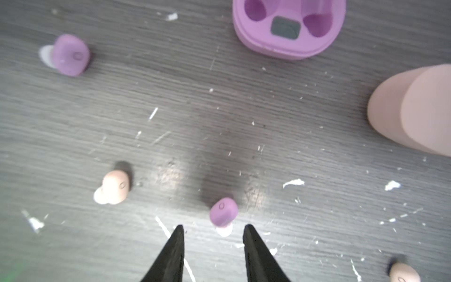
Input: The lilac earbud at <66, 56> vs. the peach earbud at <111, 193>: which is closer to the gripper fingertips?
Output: peach earbud
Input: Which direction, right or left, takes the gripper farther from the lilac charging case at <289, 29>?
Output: left
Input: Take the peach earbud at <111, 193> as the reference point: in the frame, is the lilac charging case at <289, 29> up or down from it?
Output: up
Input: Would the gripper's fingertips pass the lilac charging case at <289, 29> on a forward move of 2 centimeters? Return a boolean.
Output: false
